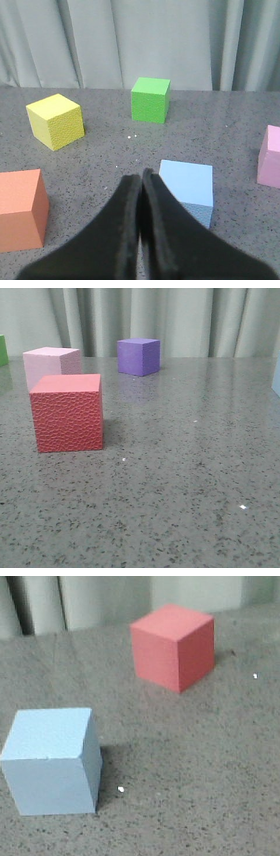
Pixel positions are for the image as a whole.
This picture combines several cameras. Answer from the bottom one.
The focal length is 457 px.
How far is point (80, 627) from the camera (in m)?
0.59
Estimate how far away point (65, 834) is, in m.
0.35
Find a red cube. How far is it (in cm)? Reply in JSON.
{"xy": [172, 646], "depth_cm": 43.4}
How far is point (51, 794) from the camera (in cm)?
34.5
